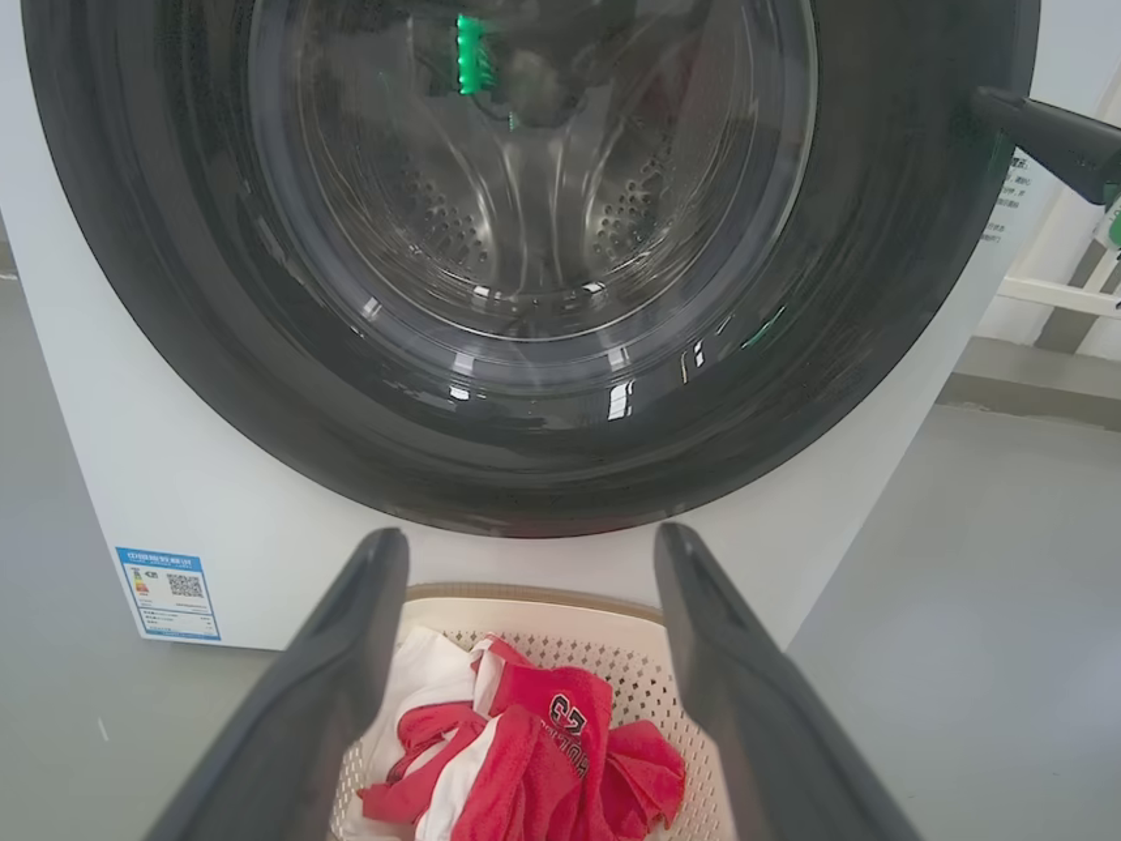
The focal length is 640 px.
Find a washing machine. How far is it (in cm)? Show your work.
Position in the image: (514, 263)
Edges: (33, 316), (978, 316)
Size in pixels = 978 - 33 = 945 px
Actual size: about 55.6 cm
Distance = focal length * actual size / size in pixels = 640 * 55.6 / 945 = 37.7 cm
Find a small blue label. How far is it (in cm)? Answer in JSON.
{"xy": [167, 587], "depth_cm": 50.6}
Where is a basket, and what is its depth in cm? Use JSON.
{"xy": [567, 628], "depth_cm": 50.6}
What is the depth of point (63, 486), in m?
0.698
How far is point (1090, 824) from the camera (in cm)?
52.7
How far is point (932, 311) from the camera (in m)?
0.324
